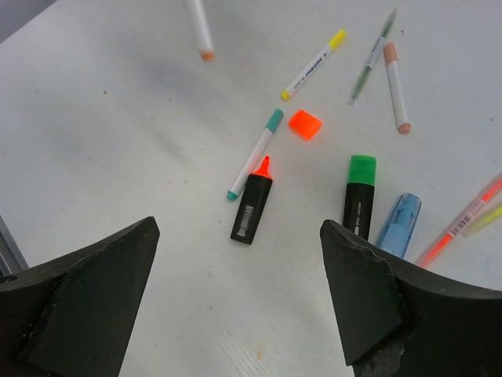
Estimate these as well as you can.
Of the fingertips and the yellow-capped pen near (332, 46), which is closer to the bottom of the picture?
the fingertips
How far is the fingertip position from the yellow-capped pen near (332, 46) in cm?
33.4
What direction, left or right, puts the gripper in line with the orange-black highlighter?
right
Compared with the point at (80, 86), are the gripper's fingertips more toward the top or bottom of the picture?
bottom
